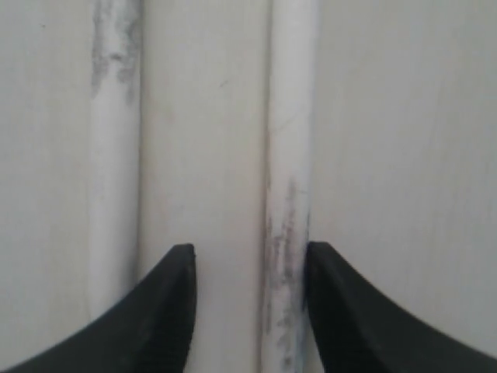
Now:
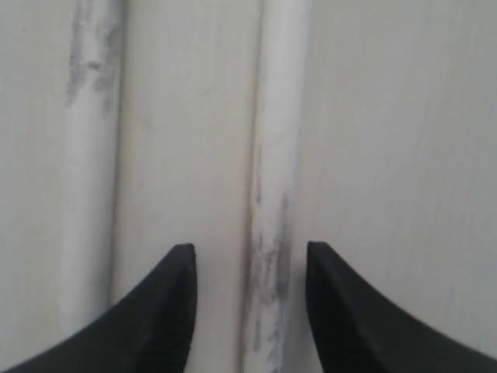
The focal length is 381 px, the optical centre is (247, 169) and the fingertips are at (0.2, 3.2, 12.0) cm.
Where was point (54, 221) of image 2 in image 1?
[82, 212]
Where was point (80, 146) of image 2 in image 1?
[105, 136]
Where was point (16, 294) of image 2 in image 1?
[47, 284]
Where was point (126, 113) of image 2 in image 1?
[147, 103]
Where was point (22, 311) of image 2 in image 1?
[52, 301]
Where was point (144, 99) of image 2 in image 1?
[164, 90]
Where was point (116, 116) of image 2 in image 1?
[138, 106]
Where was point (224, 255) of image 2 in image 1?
[241, 242]
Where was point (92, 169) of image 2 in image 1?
[117, 159]
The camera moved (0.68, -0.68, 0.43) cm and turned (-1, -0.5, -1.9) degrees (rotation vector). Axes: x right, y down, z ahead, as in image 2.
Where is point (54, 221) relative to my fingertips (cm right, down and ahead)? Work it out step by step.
Same point in image 1: (82, 212)
Lens distortion: small
With the camera's turn undone = (82, 212) rotated by (1, 0.5, 1.9) degrees = (85, 200)
Disparity in x = 85 - 54 = 31 px
Pixels from centre = 85 - 247 = -162 px
Depth = (focal length × move right - pixels from centre × move ahead) / disparity = (381 × 0.68 - (-162) × 0.43) / 31 = (259.08 - (-69.66)) / 31 = 328.74 / 31 = 10.6 cm
Right of the camera = (x - centre x) × depth / focal length = (54 - 247) × 10.6 / 381 = -5.4 cm
Down from the camera = (y - centre y) × depth / focal length = (221 - 169) × 10.6 / 381 = 1.4 cm
From the fingertips = (right, down, depth) - fingertips = (-5.4, 1.4, 10.6) - (0.2, 3.2, 12.0) = (-5.6, -1.8, -1.4) cm
Is that point where the fingertips would close? no
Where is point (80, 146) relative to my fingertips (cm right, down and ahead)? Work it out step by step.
Same point in image 1: (105, 136)
Lens distortion: small
With the camera's turn undone = (105, 136) rotated by (1, 0.5, 1.9) degrees = (110, 125)
Disparity in x = 110 - 80 = 30 px
Pixels from centre = 110 - 247 = -137 px
Depth = (focal length × move right - pixels from centre × move ahead) / disparity = (381 × 0.68 - (-137) × 0.43) / 30 = (259.08 - (-58.91)) / 30 = 317.99 / 30 = 10.6 cm
Right of the camera = (x - centre x) × depth / focal length = (80 - 247) × 10.6 / 381 = -4.6 cm
Down from the camera = (y - centre y) × depth / focal length = (146 - 169) × 10.6 / 381 = -0.6 cm
From the fingertips = (right, down, depth) - fingertips = (-4.6, -0.6, 10.6) - (0.2, 3.2, 12.0) = (-4.8, -3.8, -1.4) cm
Is that point where the fingertips would close? no
